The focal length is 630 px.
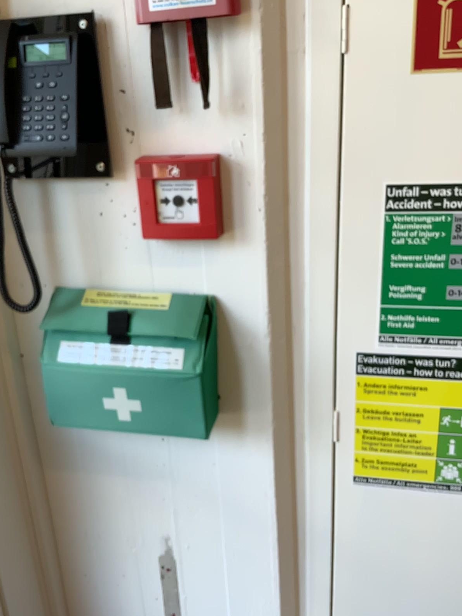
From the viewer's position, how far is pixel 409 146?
0.99m

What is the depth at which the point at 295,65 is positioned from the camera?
0.98m

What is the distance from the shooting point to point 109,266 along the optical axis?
1125mm

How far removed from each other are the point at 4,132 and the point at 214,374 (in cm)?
55

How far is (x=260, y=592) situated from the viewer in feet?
4.43

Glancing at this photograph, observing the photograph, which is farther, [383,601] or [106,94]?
[383,601]

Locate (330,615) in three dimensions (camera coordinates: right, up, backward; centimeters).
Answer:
(21, -66, -138)

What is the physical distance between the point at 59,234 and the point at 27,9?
369 mm

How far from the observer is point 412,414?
45.7 inches

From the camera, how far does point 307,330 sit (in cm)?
114

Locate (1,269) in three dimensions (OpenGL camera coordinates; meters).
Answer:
(-0.42, 0.07, -1.16)

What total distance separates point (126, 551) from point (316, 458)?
0.48 metres

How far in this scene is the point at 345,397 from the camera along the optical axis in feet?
3.84

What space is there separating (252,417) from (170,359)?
0.70ft

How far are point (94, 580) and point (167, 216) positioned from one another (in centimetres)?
90

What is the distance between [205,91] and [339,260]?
35cm

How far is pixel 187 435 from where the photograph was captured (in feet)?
3.71

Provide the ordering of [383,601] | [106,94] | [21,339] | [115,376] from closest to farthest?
[106,94]
[115,376]
[21,339]
[383,601]

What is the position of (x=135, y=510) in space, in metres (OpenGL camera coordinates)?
(-0.20, -0.43, -1.33)

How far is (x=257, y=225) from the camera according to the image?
1038mm

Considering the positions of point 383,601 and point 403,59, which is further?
point 383,601

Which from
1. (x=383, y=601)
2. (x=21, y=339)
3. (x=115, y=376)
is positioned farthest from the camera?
(x=383, y=601)
